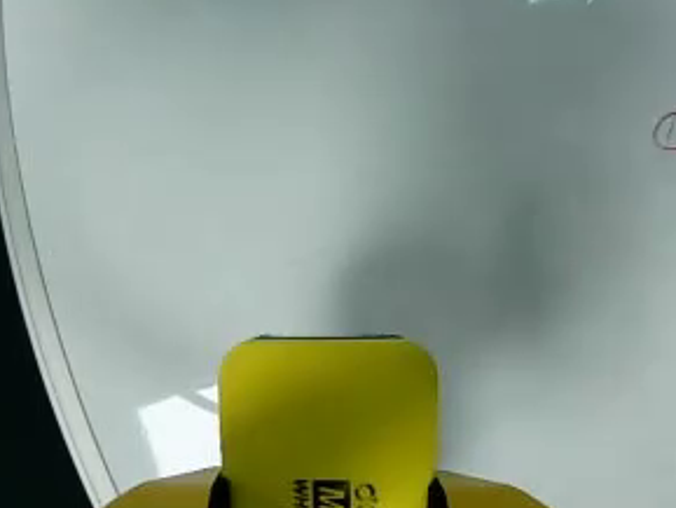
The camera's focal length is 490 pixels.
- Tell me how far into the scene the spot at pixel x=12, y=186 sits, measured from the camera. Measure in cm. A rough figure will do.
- around 21 centimetres
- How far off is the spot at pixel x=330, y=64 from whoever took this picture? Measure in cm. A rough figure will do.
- around 22 centimetres
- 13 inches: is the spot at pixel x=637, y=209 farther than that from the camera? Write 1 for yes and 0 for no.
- 0
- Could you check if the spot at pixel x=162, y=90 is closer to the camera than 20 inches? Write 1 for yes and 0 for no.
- 1
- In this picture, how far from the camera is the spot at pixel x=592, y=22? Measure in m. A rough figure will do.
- around 0.22 metres
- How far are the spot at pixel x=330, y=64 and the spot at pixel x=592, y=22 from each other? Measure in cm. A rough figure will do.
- around 15 centimetres
